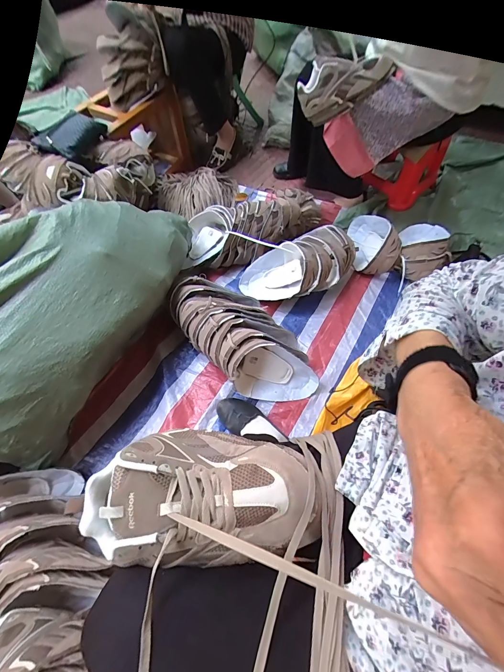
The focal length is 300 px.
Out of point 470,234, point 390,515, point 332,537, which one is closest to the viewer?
point 390,515

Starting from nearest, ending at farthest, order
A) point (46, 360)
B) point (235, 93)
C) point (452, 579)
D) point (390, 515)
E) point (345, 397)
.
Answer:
point (452, 579) < point (390, 515) < point (46, 360) < point (345, 397) < point (235, 93)

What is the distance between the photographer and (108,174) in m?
0.87

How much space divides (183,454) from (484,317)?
1.111 ft

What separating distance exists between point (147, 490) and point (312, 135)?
3.739 feet

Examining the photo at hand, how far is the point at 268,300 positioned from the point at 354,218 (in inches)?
19.62

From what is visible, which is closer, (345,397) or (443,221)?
(345,397)

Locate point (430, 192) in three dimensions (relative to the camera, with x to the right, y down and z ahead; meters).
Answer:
(0.747, -0.602, 1.259)

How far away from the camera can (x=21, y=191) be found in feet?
2.81

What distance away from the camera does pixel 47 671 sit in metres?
0.46

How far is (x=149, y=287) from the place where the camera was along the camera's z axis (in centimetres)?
75.5

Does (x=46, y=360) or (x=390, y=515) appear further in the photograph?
(x=46, y=360)

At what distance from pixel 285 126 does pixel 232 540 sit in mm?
1500

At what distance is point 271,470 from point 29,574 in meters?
0.54

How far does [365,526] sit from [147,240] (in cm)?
75.0

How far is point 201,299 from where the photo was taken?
0.84m

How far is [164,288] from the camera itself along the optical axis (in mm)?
796

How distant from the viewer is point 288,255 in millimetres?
981

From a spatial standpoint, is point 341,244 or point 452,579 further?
point 341,244

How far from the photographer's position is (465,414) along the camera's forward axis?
162mm

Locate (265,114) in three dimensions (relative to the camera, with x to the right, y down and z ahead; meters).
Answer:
(0.065, -1.093, 1.485)

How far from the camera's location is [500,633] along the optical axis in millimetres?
108

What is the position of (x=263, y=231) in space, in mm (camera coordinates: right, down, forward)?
(41, -365, 1051)
